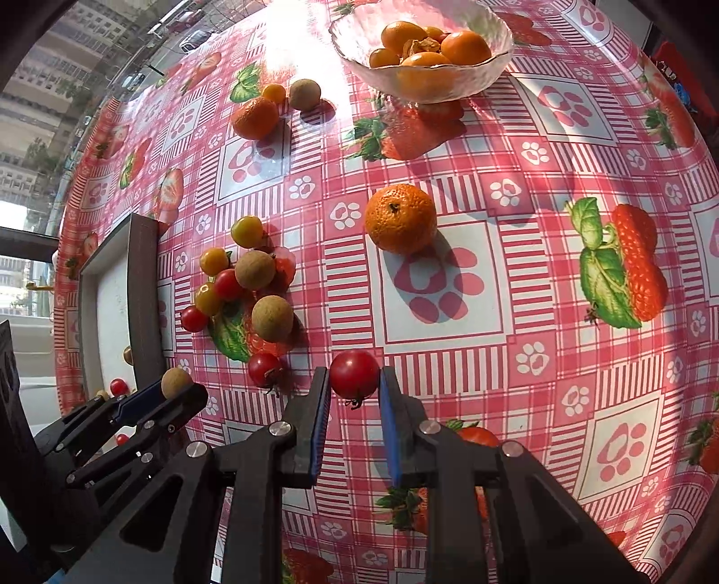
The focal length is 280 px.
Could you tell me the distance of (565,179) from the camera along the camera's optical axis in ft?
0.383

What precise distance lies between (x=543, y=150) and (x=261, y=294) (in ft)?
0.680

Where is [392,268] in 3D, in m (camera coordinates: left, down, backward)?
(-0.022, -0.021, -0.149)

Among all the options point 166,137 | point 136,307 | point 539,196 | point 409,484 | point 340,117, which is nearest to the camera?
point 409,484

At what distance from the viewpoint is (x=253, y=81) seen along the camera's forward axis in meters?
0.201

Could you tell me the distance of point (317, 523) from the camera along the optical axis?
6.06 inches

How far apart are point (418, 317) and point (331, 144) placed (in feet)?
0.423

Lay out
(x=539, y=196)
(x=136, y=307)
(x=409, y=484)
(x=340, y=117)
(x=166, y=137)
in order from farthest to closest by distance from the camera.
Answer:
(x=166, y=137) > (x=136, y=307) > (x=340, y=117) > (x=539, y=196) > (x=409, y=484)

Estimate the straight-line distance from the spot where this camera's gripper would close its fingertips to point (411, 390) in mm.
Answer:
34

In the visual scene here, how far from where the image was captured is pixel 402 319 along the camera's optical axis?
145 mm

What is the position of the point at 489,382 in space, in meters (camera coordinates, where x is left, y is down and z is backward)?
(-0.071, 0.040, -0.129)

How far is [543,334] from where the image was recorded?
120 millimetres

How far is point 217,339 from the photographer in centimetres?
18.6

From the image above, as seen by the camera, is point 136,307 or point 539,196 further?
point 136,307

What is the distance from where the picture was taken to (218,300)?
0.175 m

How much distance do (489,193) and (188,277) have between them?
0.229 meters

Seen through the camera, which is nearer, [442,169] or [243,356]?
[442,169]

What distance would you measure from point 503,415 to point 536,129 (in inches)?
7.01

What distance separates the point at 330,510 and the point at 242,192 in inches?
9.45

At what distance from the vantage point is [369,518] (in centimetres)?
14.3

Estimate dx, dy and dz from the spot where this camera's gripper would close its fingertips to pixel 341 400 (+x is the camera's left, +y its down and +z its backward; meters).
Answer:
(0.008, 0.017, -0.024)

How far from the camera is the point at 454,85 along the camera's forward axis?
11.0cm

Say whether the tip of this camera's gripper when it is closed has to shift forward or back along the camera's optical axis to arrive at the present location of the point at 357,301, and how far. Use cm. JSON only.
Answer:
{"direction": "forward", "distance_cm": 2.5}

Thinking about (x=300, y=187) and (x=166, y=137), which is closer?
(x=300, y=187)

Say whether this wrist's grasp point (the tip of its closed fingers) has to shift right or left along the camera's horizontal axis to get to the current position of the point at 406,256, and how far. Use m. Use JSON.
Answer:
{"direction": "right", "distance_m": 0.028}

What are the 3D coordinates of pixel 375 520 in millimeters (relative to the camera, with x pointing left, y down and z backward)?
(-14, 141, -142)
